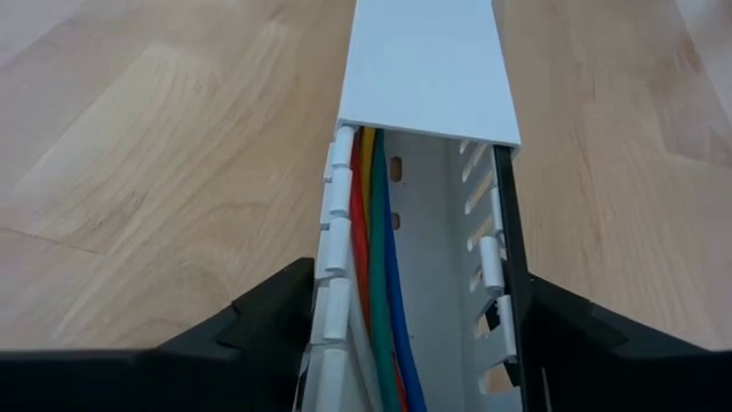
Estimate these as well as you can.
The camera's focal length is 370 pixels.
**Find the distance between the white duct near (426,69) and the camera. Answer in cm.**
11.3 centimetres

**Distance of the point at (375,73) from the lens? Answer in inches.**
4.3 inches

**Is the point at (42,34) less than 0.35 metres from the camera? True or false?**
true

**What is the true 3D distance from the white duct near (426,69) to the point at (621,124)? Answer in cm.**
13.4 centimetres

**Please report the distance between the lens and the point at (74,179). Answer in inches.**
5.1 inches

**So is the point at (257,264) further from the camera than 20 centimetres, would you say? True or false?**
false

